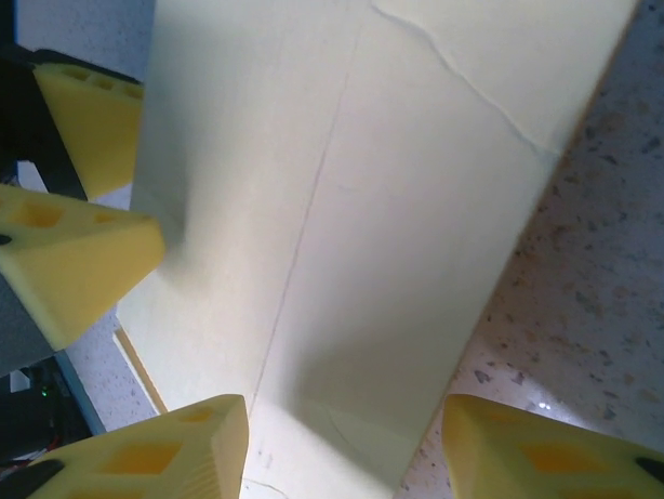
range to the box at [347, 210] = 9 cm
the surface at [69, 422] behind the surface at [150, 460] (depth) = 33 cm
distance the surface at [429, 357] to the box at [347, 210] = 3 cm
farther target (the surface at [208, 222], the surface at [427, 316]) = the surface at [208, 222]
nearer item, the surface at [429, 357] vs the surface at [56, 350] = the surface at [429, 357]
the surface at [427, 316] to the surface at [148, 424] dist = 5 cm
Euclidean distance the surface at [69, 422] to the surface at [150, 460] = 42 cm
lens-to-surface at [148, 424] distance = 8 cm
